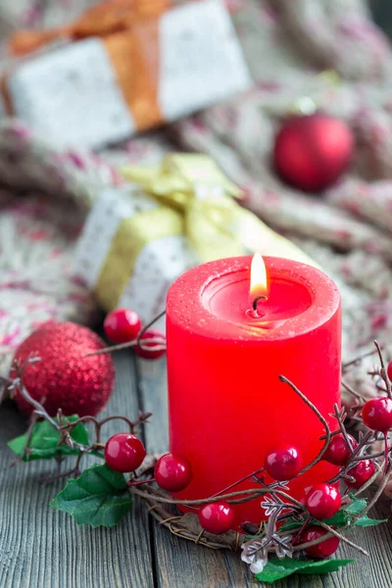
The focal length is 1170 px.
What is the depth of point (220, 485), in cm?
46.6
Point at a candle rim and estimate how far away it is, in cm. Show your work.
Pixel: (249, 332)
Opposite edges: (169, 301), (339, 297)
Size in pixels = √((339 - 169)² + (301 - 297)²) = 170 px
Physical size ≈ 6.8 cm
Distance = focal length × physical size / size in pixels = 1170 × 6.8 / 170 = 46.8 cm
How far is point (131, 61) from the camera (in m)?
0.772
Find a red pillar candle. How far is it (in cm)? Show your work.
Pixel: (249, 370)
Opposite edges: (237, 525), (265, 259)
Size in pixels = √((265 - 237)² + (525 - 259)²) = 267 px
Physical size ≈ 10.5 cm
Distance = focal length × physical size / size in pixels = 1170 × 10.5 / 267 = 46.0 cm
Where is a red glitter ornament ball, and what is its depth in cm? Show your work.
Pixel: (66, 369)
Opposite edges: (27, 337), (105, 404)
Size in pixels = √((105 - 27)² + (404 - 337)²) = 103 px
Physical size ≈ 4.6 cm
Distance = focal length × physical size / size in pixels = 1170 × 4.6 / 103 = 52.3 cm
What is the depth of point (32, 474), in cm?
51.2
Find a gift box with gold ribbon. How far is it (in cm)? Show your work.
Pixel: (168, 232)
Opposite edges: (75, 264), (242, 207)
Size in pixels = √((242 - 75)² + (264 - 207)²) = 176 px
Physical size ≈ 9.3 cm
Distance = focal length × physical size / size in pixels = 1170 × 9.3 / 176 = 61.8 cm
